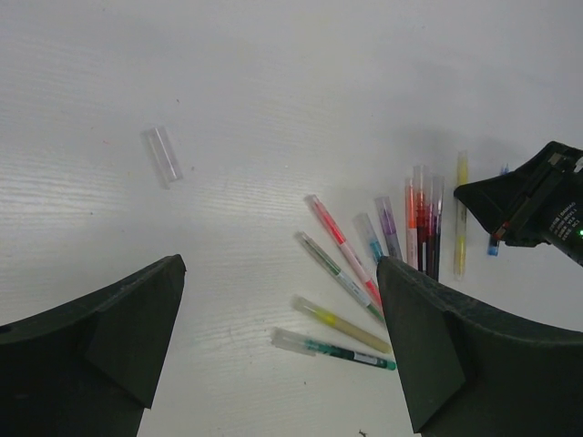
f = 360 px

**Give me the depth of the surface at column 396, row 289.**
13 centimeters.

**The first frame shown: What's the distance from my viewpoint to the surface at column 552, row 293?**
52 centimeters.

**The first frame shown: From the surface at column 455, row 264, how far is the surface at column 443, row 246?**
3 centimeters.

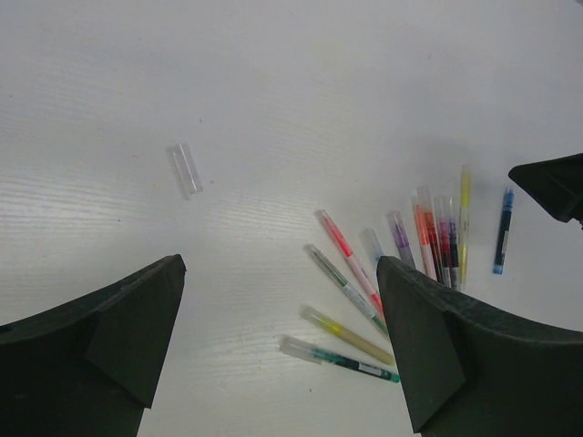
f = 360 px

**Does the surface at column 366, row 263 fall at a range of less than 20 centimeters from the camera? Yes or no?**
No.

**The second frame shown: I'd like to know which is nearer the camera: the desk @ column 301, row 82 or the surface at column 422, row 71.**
The desk @ column 301, row 82.

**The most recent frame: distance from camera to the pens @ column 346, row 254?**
35 centimeters.

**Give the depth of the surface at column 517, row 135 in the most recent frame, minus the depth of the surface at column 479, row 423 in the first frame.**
42 centimeters.

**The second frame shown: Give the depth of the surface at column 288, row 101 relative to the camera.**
33 centimeters.

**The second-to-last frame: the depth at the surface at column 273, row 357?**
30 centimeters.

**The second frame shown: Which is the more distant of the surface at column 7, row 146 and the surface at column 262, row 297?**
The surface at column 262, row 297.

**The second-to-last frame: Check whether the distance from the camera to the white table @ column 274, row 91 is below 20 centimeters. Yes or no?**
No.

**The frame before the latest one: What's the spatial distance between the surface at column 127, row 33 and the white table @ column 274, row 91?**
12 centimeters.

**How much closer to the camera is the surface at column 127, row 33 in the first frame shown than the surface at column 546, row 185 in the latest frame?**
8 centimeters.

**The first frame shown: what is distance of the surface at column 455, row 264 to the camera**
41 centimeters.

